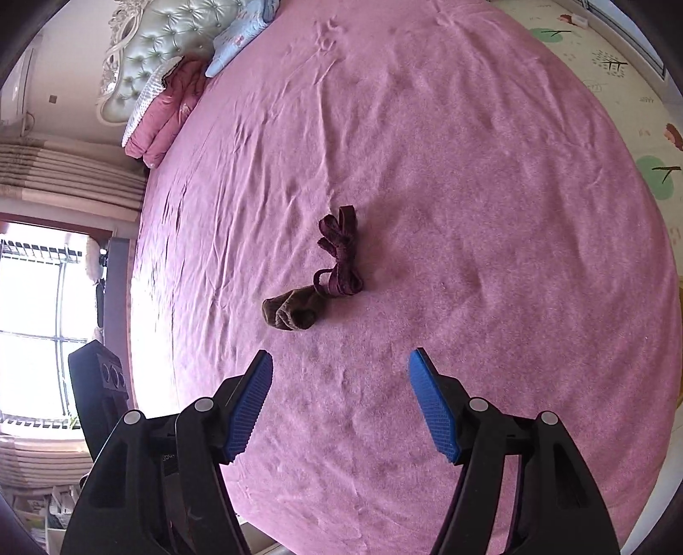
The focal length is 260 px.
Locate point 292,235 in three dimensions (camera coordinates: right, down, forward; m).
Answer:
(-0.067, -0.073, 0.360)

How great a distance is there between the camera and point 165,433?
62 mm

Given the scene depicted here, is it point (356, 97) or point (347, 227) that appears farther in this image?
point (356, 97)

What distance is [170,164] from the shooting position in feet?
3.419

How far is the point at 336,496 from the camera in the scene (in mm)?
267

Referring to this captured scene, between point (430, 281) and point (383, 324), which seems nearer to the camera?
point (430, 281)

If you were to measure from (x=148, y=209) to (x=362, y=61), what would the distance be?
4.933 feet

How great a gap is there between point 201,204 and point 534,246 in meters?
0.698

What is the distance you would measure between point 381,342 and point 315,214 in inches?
7.14

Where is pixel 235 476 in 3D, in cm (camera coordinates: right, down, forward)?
(-22.0, 40.0, 41.3)

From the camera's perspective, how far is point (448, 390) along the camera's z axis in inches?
3.29

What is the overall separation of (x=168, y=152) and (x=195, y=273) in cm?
119.9

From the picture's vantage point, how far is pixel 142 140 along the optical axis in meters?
1.037

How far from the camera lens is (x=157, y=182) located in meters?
1.204

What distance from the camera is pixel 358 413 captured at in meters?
0.264

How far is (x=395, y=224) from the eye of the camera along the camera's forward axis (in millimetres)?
262

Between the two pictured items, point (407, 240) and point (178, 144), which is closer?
point (407, 240)

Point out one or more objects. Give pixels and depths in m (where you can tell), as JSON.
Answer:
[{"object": "patterned floor mat", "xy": [631, 86]}, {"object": "pale blue cloth", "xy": [239, 33]}, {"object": "pink pillow", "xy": [163, 118], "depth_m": 0.947}, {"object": "tufted headboard", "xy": [170, 38]}, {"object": "bright window", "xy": [30, 299]}]
